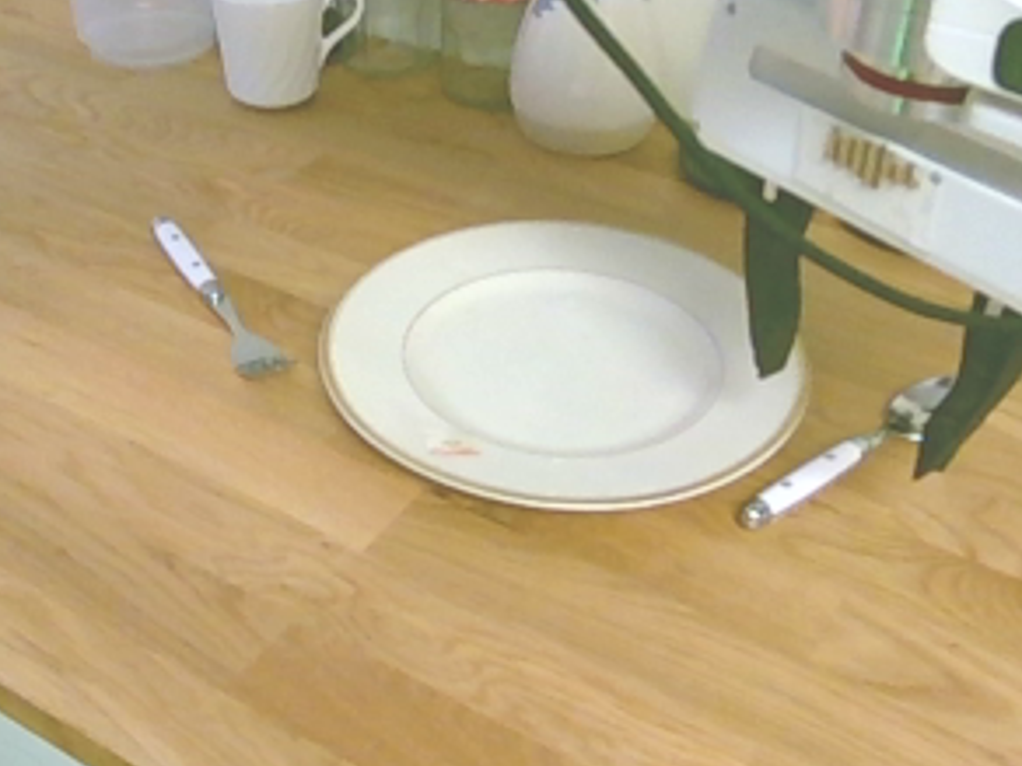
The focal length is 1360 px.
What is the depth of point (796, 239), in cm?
56.1
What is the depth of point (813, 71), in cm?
51.1
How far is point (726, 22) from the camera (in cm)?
53.5
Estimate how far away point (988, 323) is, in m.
0.49
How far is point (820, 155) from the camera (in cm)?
52.0
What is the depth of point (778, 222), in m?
0.56
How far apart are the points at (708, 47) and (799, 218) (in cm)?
7.8
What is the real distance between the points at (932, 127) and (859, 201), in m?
0.04
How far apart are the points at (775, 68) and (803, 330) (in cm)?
12.6
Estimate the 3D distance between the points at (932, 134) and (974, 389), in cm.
9.8
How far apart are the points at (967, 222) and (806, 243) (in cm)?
9.6
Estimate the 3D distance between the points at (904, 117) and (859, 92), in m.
0.02
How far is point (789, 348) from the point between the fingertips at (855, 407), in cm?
4.0
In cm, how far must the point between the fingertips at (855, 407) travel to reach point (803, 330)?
4.3
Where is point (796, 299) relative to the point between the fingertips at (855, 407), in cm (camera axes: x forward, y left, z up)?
0.4, 2.4, 4.6
